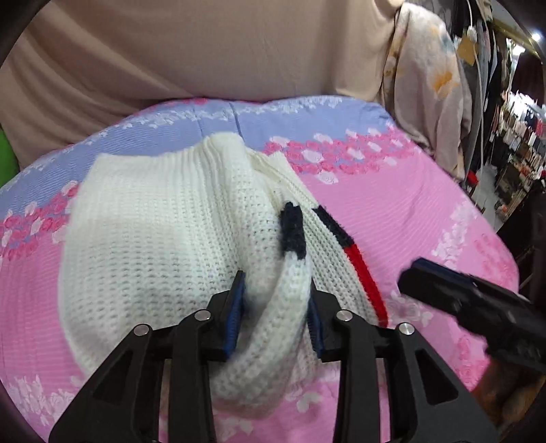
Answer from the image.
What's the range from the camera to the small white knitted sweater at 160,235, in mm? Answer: Roughly 127 mm.
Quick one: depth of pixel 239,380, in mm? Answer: Somewhere near 67 mm.
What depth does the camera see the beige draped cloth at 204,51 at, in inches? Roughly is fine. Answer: 13 in or so.
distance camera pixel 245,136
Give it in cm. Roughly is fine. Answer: Roughly 33 cm.
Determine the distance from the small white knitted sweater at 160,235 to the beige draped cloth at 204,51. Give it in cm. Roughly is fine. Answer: Looks like 43 cm.
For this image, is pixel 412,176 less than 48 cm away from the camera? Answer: Yes
